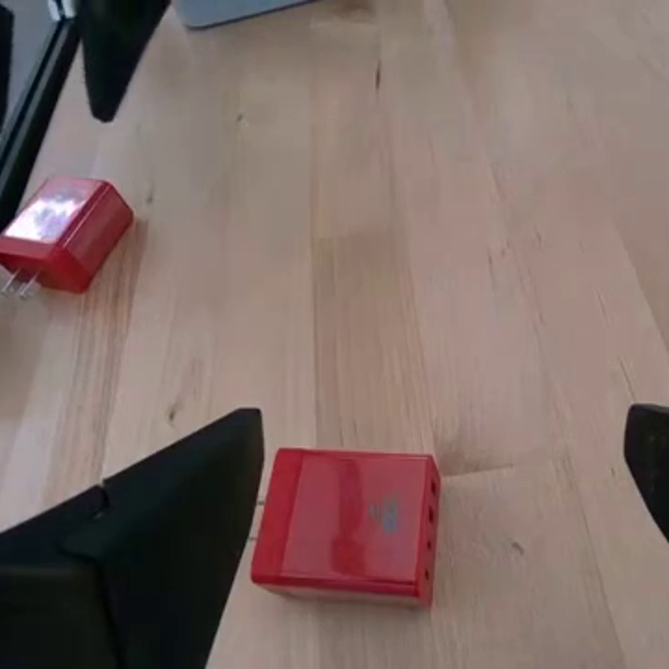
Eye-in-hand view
From where the picture was taken, the red plug-like block at 350,517 is about 8 inches away.
The sideways and vertical offset from the gripper's axis to the red plug-like block at 350,517 is 1 inch left and 3 inches down.
Relative to my fingers, the red plug block at 52,248 is on my left.
Along the gripper's pointing direction, the red plug block at 52,248 lies ahead of the fingertips by 8 inches.
